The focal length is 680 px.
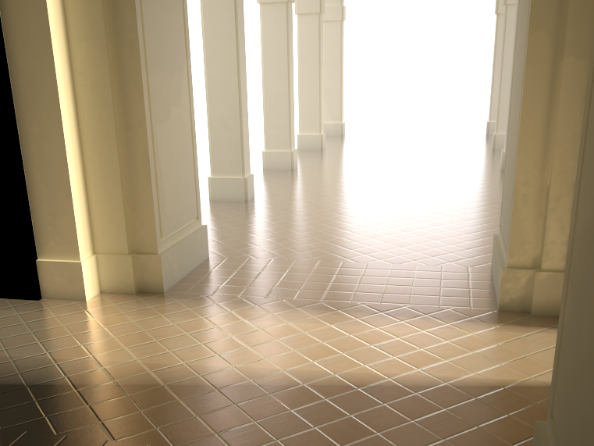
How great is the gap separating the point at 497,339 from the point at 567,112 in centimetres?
205

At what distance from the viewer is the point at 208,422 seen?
4.57 meters

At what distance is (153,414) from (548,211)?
3957mm

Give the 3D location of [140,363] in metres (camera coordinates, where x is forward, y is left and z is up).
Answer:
(5.57, 1.31, -1.16)

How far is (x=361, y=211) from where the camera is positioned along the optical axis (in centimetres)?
1143

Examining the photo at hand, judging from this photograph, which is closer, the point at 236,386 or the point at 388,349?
the point at 236,386

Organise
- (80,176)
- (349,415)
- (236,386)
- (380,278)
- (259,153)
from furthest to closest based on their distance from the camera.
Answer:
(259,153), (380,278), (80,176), (236,386), (349,415)

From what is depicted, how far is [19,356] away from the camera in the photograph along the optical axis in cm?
576

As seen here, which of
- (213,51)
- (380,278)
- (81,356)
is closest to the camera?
(81,356)

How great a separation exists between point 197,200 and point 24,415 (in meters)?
4.23

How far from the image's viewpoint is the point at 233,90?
39.9 feet

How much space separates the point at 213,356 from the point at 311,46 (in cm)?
1485

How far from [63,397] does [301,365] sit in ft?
6.14

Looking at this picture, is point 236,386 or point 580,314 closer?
point 580,314

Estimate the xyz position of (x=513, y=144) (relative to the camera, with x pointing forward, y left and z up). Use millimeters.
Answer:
(6799, -2089, 746)

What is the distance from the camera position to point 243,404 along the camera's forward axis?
4822 mm

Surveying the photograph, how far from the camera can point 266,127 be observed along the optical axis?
16.1 metres

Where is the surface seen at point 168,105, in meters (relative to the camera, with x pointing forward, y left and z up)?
(7.65, 1.40, 1.27)

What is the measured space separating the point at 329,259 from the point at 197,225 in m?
1.71

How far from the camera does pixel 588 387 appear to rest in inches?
107

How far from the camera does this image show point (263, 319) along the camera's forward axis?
21.4 feet

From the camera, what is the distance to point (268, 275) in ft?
26.2
